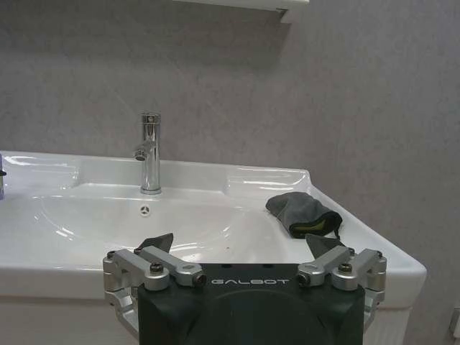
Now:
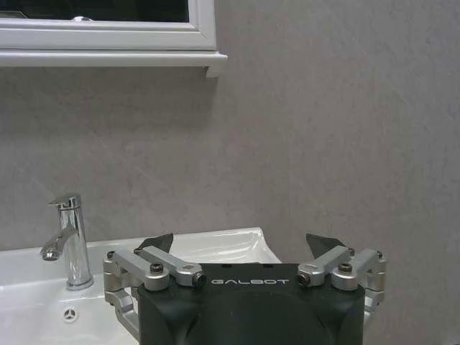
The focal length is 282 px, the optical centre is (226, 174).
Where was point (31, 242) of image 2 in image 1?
[112, 152]
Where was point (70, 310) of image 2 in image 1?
[145, 207]
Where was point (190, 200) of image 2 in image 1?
[248, 136]
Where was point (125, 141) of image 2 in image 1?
[200, 74]
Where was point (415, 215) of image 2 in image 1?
[457, 184]
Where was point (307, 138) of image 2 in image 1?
[365, 94]
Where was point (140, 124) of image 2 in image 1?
[215, 60]
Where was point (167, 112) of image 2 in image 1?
[240, 52]
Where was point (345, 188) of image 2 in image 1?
[392, 147]
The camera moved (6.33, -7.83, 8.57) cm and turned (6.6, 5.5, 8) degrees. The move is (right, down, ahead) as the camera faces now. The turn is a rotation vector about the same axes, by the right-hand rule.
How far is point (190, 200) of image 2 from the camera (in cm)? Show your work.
Same point in image 1: (248, 136)
Lens distortion: small
Corrected for the turn = (248, 136) rotated by (-6.6, -5.5, -8) degrees = (218, 168)
Disparity in y = 168 - 200 = -32 px
Pixels from centre = 168 - 174 = -6 px
Depth = (focal length * move down - pixels from centre * move ahead) / disparity = (282 * (-7.83) - (-6) * 8.57) / (-32) = (-2208.06 - (-51.42)) / (-32) = -2156.64 / (-32) = 67.4 cm
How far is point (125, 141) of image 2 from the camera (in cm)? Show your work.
Same point in image 1: (200, 74)
Lens distortion: small
Corrected for the turn = (200, 74) rotated by (-6.6, -5.5, -8) degrees = (162, 114)
Disparity in x = 162 - 125 = 37 px
Pixels from centre = 162 - 226 = -64 px
Depth = (focal length * move right - pixels from centre * move ahead) / disparity = (282 * 6.33 - (-64) * 8.57) / 37 = (1785.06 - (-548.48)) / 37 = 2333.54 / 37 = 63.1 cm
